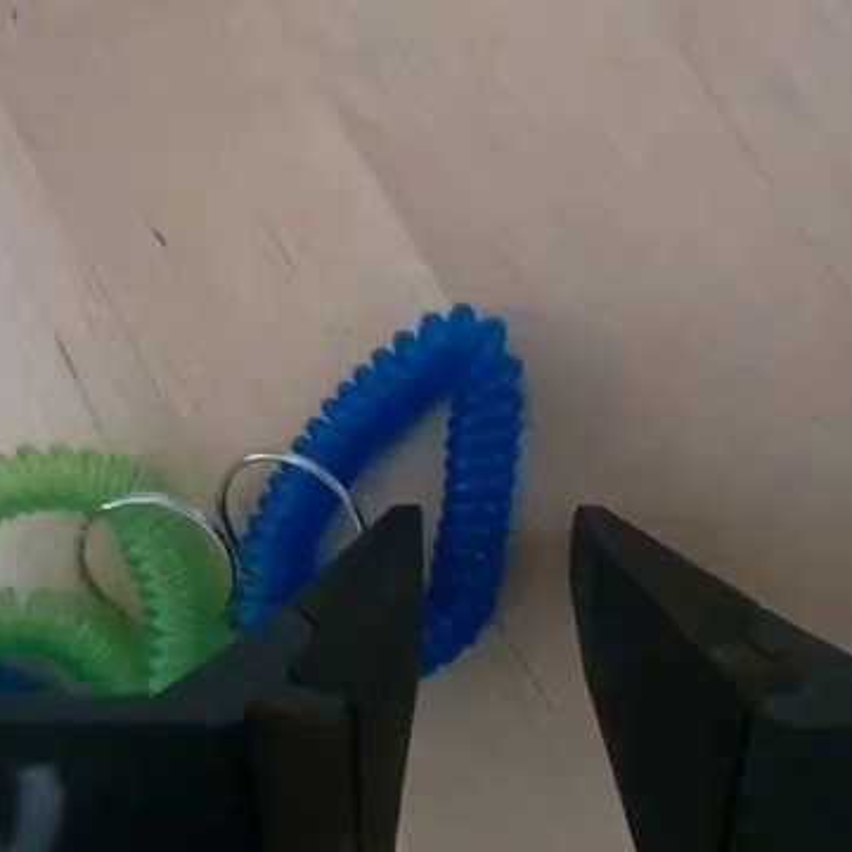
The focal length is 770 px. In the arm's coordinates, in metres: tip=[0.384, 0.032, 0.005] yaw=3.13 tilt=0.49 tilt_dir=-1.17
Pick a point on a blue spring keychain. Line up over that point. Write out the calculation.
Blue spring keychain: at (434, 486)
Where the gripper would land: (507, 558)
Offset right in the picture ≈ -0.011 m
Offset up in the picture ≈ 0.011 m
Picture right, in the arm's axes = (cos(yaw), sin(yaw)) = (cos(3.13), sin(3.13)) = (-1.000, 0.012)
Picture up, in the arm's axes = (-sin(yaw), cos(yaw)) = (-0.012, -1.000)
Move = offset right * picture right + offset up * picture up = -0.011 * (-1.000, 0.012) + 0.011 * (-0.012, -1.000) = (0.011, -0.011) m
New position = tip + move = (0.384, 0.032) + (0.011, -0.011) = (0.395, 0.021) m
Length of the move = sqrt(0.011^2 + (-0.011)^2) = 0.016 m
Lined up to begin with (within 0.02 m)? 0.016 < 0.02, so yes
